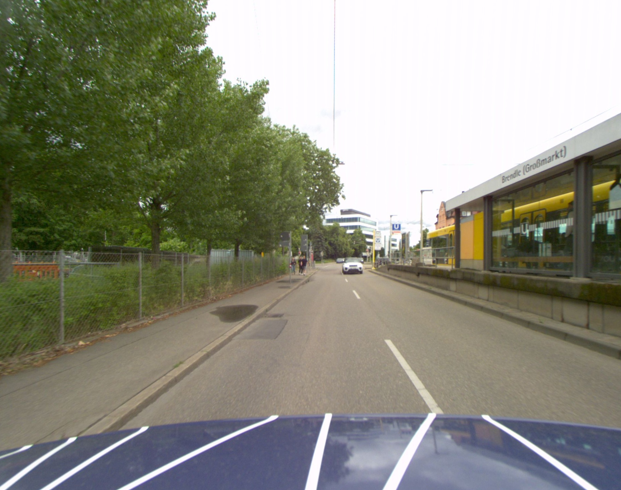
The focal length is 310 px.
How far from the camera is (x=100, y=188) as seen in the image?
6.22 m

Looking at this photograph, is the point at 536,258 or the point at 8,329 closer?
the point at 8,329

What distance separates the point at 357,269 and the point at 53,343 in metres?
26.5

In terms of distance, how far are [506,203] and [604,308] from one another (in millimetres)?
5334

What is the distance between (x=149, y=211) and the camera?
11.4m

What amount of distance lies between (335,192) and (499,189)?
36055mm

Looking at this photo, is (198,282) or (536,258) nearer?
(536,258)

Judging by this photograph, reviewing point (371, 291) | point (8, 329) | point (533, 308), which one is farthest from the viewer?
point (371, 291)

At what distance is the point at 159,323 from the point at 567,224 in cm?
1008

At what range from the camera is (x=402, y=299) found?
11900mm

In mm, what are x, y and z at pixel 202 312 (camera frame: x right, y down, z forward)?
(-3242, 2062, 9453)

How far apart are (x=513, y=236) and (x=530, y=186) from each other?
134 cm

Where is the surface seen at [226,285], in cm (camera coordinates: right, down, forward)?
(-339, 167, 1270)

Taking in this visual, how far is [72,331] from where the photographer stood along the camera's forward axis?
18.9 feet

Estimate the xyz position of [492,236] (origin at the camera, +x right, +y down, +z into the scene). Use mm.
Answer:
(5500, -252, 8921)

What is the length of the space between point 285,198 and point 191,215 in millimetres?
6514

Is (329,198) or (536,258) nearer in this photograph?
(536,258)

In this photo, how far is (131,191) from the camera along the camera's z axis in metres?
6.70

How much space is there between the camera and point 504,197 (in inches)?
336

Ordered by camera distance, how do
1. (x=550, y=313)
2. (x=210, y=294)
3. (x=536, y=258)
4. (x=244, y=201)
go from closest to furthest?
(x=550, y=313), (x=536, y=258), (x=210, y=294), (x=244, y=201)

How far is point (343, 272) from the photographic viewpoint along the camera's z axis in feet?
101

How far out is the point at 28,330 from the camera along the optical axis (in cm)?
479

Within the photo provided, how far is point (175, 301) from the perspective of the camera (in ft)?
29.4
